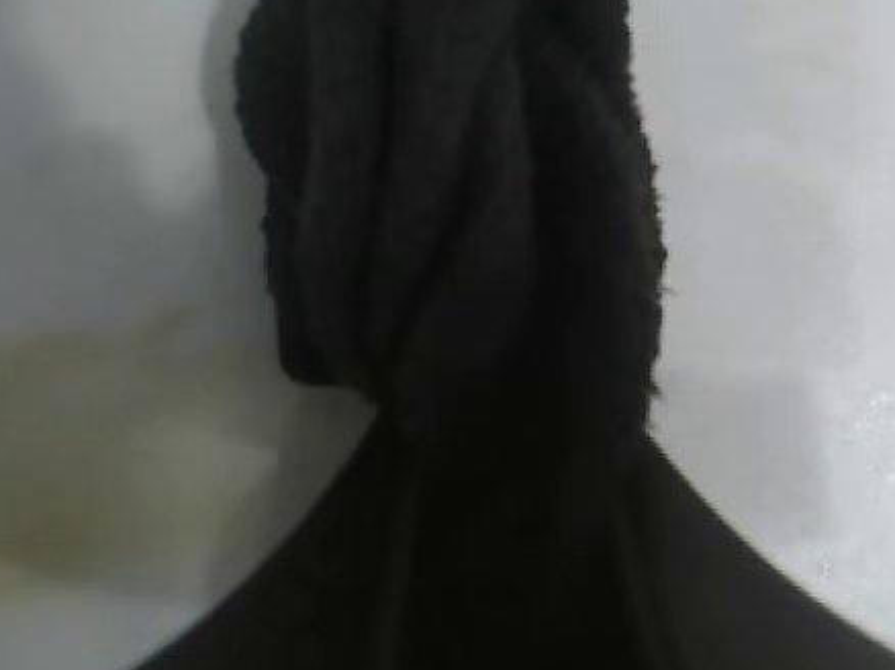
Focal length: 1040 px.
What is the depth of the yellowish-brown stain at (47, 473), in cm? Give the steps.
Actual span ≈ 2.9 cm
Edges: (28, 337), (64, 588)
Span in the image = √((64 - 28)² + (588 - 337)²) = 254 px
Distance = focal length × actual span / span in the image = 1040 × 2.9 / 254 = 11.9 cm
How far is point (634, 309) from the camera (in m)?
0.105
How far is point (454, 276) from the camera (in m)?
0.103
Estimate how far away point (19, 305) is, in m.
0.123
